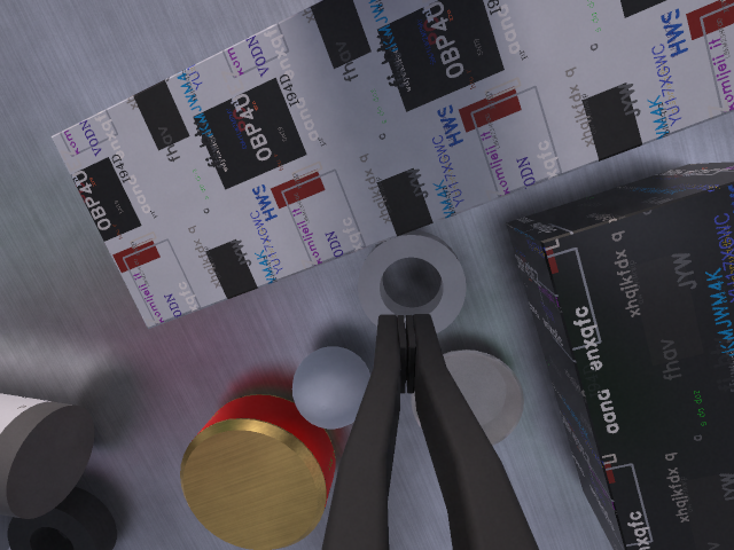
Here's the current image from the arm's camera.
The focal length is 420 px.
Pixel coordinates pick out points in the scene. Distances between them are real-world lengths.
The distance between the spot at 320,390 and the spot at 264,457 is 5.6 cm.
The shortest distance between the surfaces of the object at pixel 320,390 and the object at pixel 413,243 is 2.0 cm.
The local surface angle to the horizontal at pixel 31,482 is 90°.
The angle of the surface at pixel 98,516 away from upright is 0°.
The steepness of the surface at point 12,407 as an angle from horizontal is 90°.
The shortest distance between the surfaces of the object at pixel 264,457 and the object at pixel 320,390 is 1.1 cm.
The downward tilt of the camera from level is 75°.
